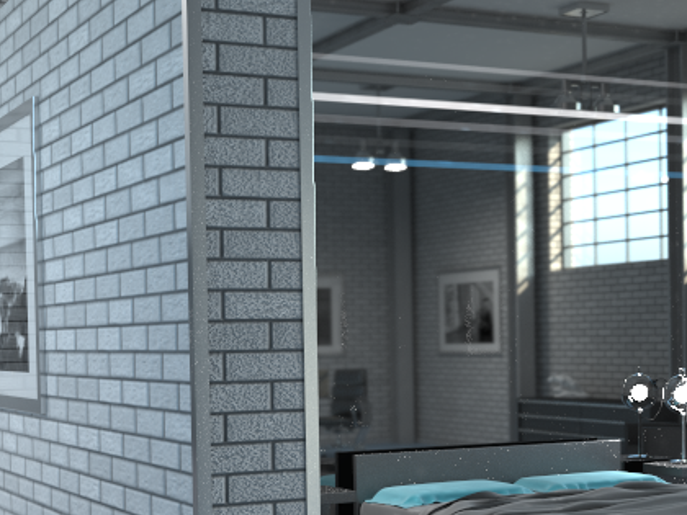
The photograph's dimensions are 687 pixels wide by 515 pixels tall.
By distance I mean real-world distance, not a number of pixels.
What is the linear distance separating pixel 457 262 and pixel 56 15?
4.49 m

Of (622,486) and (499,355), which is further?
(499,355)

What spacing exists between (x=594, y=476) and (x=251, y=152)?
17.7 ft

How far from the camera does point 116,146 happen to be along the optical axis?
3942mm

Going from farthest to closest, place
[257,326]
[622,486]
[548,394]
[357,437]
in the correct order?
[548,394]
[357,437]
[622,486]
[257,326]

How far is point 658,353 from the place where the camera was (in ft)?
30.4

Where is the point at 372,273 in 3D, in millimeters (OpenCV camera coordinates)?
(168, 97, 8420)

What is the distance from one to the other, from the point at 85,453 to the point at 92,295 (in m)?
0.47

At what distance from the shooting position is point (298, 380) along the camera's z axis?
3.47 m

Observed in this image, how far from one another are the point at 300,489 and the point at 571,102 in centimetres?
601

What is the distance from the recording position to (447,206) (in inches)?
341

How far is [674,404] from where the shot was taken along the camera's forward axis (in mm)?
8951

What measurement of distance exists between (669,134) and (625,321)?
1.25 metres

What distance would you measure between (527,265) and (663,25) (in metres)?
1.87

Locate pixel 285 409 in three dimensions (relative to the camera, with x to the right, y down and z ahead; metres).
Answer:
(-0.14, 0.36, 3.46)

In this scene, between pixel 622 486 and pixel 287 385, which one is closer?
pixel 287 385

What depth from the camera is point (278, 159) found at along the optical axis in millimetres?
3487

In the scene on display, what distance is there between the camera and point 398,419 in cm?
843

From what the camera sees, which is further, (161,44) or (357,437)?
(357,437)

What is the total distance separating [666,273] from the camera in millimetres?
9307

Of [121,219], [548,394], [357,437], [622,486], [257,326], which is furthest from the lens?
[548,394]

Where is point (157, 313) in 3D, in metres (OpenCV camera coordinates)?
(-0.46, 0.14, 3.63)

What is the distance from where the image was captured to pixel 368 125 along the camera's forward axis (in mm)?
8465
